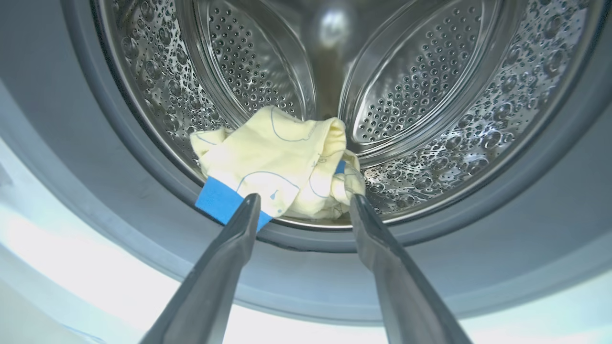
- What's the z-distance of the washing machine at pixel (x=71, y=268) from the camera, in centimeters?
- Depth: 16.7 centimeters.
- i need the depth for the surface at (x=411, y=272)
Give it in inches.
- Estimated at 2.5 inches.
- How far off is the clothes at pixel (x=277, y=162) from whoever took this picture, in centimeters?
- 20.1 centimeters or so.
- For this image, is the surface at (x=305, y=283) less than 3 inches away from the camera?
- Nope
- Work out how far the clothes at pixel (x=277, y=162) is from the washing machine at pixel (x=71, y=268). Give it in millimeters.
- The distance is about 179 millimeters.
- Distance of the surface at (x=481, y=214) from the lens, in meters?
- 0.147 meters or so.
